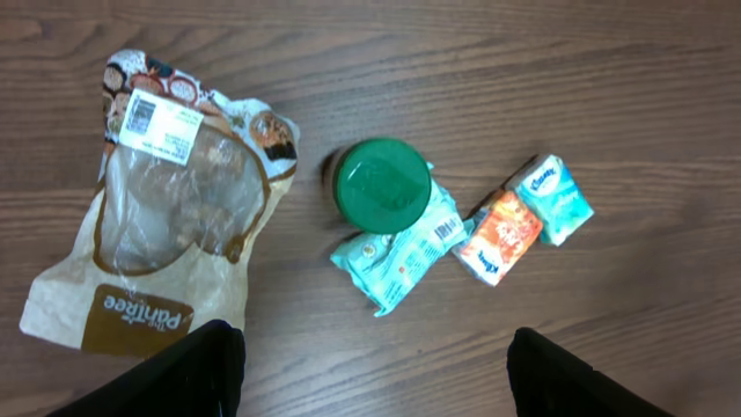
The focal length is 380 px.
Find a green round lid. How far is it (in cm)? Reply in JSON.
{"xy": [382, 174], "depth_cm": 25.0}
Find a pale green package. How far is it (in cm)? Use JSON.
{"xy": [387, 261], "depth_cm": 30.6}
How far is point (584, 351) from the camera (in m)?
0.408
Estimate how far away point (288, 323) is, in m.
0.335
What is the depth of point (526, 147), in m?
0.364
